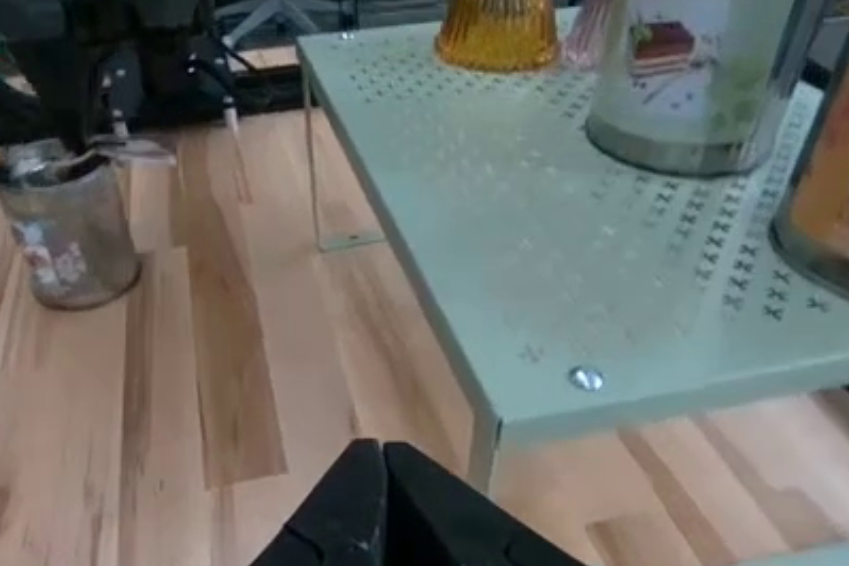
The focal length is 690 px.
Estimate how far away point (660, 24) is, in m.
0.248
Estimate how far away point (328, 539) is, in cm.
7.1
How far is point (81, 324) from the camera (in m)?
0.460
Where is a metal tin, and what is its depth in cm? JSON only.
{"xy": [711, 28], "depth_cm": 23.9}
